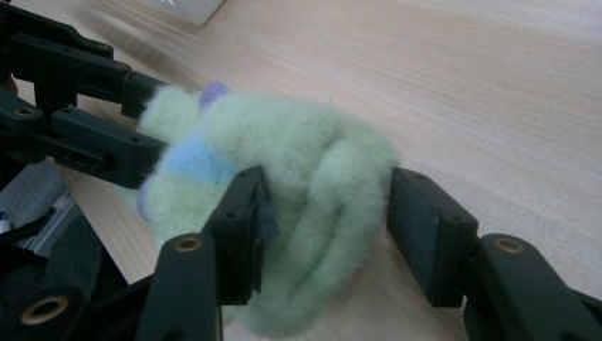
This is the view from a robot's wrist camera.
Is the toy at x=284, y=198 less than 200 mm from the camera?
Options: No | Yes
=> Yes
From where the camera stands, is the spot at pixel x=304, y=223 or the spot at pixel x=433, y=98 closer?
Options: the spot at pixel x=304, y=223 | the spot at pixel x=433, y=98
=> the spot at pixel x=304, y=223
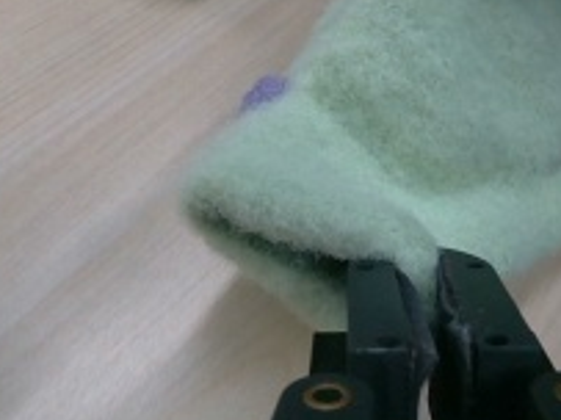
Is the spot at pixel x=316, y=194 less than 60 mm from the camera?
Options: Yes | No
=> No
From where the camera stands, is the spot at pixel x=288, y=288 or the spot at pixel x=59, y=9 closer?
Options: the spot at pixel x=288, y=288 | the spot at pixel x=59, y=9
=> the spot at pixel x=288, y=288
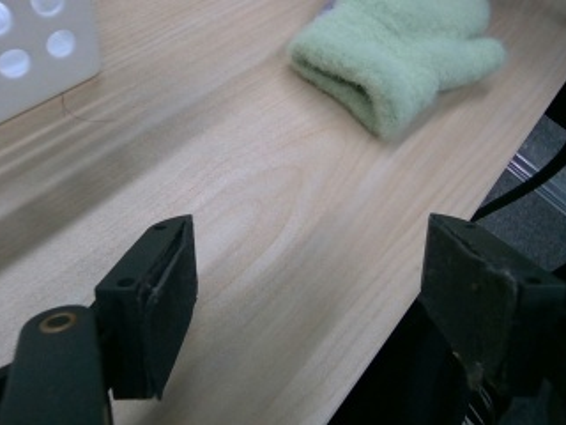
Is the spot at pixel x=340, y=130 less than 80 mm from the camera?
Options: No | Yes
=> No
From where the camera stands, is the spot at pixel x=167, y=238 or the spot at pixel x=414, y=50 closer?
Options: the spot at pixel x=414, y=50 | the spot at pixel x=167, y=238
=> the spot at pixel x=167, y=238
